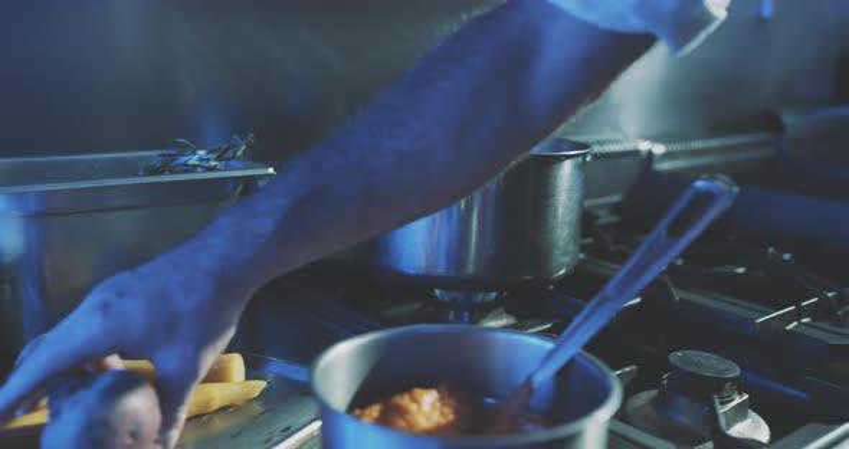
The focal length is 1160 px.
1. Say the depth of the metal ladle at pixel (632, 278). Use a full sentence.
The metal ladle at pixel (632, 278) is at a depth of 70.9 centimeters.
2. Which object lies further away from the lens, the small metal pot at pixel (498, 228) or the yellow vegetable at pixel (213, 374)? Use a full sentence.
Of the two, the small metal pot at pixel (498, 228) and the yellow vegetable at pixel (213, 374), the farther is the small metal pot.
